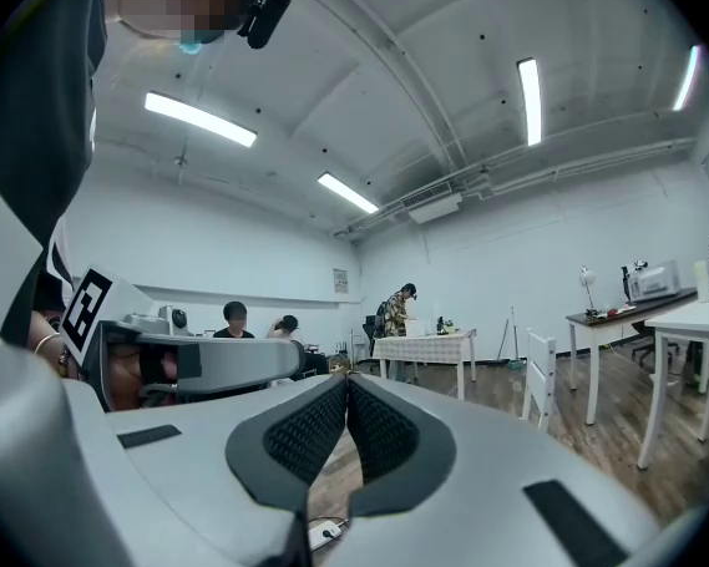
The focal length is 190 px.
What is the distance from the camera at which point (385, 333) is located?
259.7 centimetres

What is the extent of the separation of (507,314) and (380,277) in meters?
2.70

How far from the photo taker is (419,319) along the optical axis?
2169 millimetres

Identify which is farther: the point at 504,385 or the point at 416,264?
the point at 416,264

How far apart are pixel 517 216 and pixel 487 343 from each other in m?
2.29

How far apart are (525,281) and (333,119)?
3.77 metres

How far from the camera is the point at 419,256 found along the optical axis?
379.9 cm

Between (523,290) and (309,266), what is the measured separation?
3.89m

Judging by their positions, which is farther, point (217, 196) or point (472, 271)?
point (472, 271)

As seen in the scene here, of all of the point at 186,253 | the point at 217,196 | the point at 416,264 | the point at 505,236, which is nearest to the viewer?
the point at 186,253

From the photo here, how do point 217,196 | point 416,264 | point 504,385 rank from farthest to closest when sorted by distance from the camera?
point 416,264 > point 217,196 > point 504,385

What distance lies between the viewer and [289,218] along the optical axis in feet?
11.28

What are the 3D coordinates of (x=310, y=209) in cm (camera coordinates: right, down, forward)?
(-82.1, -138.7, 332.0)

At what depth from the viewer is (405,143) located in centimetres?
239.9

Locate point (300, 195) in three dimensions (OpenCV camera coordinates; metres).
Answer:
(-0.981, -1.623, 3.146)

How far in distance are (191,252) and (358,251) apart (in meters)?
3.70

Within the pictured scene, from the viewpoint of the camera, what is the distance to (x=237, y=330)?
4.948 ft

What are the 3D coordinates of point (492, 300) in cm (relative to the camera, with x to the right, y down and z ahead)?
(238.8, 31.3, 281.3)

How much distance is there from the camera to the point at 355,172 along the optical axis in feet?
9.46

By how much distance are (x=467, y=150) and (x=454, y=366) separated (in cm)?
388.4

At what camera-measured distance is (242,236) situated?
268.0 cm

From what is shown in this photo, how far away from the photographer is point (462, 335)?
1692 mm

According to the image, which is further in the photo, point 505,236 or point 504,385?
point 505,236
